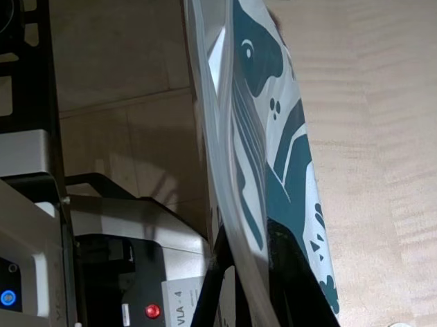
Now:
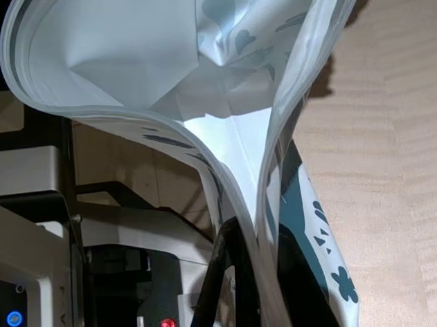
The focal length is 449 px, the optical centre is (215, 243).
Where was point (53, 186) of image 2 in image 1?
[44, 168]
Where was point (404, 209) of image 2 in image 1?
[378, 173]
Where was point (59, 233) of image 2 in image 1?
[51, 213]
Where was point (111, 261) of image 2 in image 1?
[94, 251]
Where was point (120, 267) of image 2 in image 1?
[104, 256]
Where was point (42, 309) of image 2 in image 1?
[38, 284]
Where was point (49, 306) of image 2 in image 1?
[44, 281]
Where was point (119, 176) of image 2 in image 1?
[98, 169]
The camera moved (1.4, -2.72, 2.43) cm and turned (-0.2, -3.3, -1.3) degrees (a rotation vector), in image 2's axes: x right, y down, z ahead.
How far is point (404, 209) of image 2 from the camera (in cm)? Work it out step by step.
Match in image 1: (378, 173)
Lens distortion: small
Without the rotation = (378, 173) rotated by (0.2, 3.3, 1.3) degrees = (410, 174)
Disparity in y = 174 - 209 = -35 px
Pixels from centre = 174 - 243 = -69 px
Depth = (focal length * move down - pixels from centre * move ahead) / disparity = (449 * (-2.72) - (-69) * 2.43) / (-35) = (-1221.28 - (-167.67)) / (-35) = -1053.61 / (-35) = 30.1 cm
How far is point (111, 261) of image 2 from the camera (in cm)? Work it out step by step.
Match in image 1: (94, 251)
Lens distortion: small
Without the rotation = (94, 251) rotated by (0.2, 3.3, 1.3) degrees = (121, 247)
Disparity in y = 247 - 261 = -14 px
Pixels from centre = 247 - 243 = 4 px
Depth = (focal length * move down - pixels from centre * move ahead) / disparity = (449 * (-2.72) - 4 * 2.43) / (-14) = (-1221.28 - 9.72) / (-14) = -1231 / (-14) = 87.9 cm
